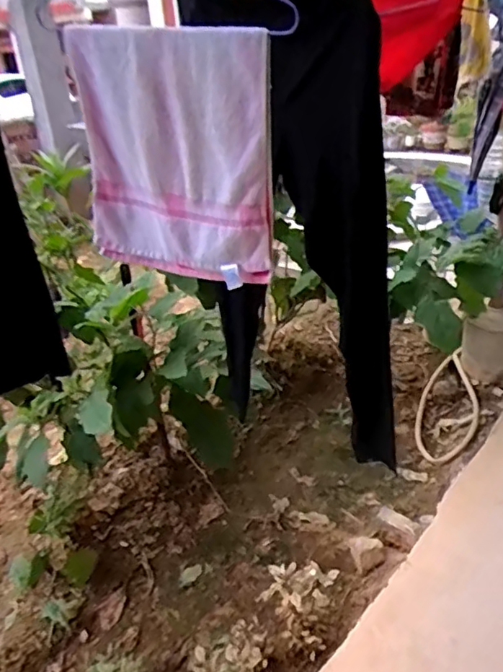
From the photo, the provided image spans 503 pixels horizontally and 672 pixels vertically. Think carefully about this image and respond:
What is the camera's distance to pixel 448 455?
211.8 centimetres

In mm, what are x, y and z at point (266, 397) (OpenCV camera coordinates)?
(65, 262, 2487)

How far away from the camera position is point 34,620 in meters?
1.617

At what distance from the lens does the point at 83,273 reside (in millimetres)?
1933

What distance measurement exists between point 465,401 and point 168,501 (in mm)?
1267

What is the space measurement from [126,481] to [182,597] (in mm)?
479

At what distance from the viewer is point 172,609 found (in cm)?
172.9

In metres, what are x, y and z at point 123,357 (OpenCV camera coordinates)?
(-0.354, 0.059, 1.622)

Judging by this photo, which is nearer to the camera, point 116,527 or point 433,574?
point 433,574

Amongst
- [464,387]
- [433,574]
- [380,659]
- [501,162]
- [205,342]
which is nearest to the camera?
[380,659]

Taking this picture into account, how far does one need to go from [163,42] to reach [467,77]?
1.148 meters

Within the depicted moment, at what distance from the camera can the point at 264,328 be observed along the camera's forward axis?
9.126 ft

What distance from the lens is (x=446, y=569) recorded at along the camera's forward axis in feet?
5.036

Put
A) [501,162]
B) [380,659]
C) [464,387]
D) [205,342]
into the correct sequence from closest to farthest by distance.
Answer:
[380,659]
[205,342]
[501,162]
[464,387]

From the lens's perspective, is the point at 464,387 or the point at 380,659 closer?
the point at 380,659

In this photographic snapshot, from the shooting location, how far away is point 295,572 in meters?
1.576

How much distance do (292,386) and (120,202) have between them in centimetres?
169.9

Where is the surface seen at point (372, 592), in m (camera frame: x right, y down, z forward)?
(0.346, 0.732, 1.652)

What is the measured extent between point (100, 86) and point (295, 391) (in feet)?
6.094

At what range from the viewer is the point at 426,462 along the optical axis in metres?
2.132

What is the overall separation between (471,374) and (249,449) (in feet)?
3.405

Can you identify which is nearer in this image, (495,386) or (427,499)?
(427,499)

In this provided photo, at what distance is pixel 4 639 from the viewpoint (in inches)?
62.28
